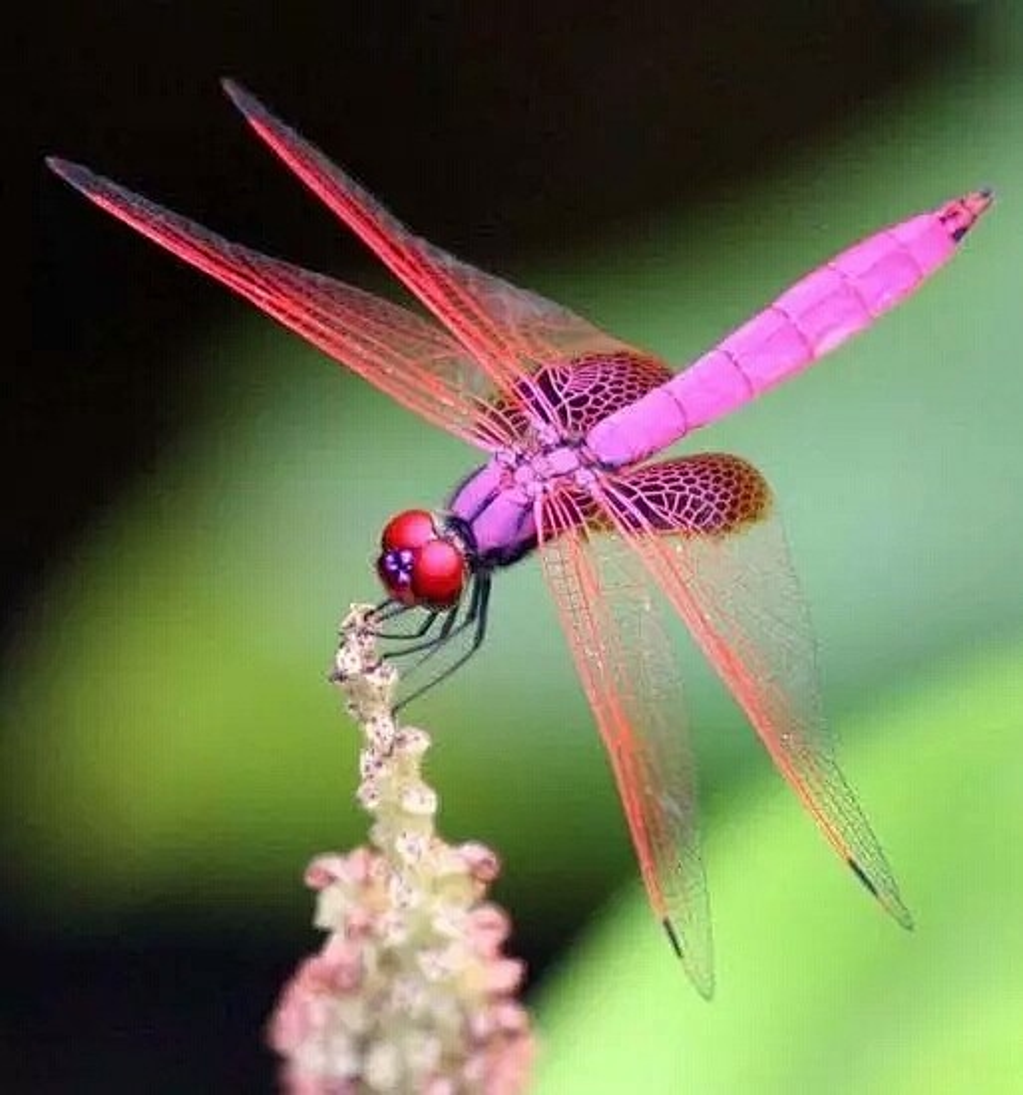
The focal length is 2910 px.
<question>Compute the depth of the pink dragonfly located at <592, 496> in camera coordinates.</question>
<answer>13.7 centimeters</answer>
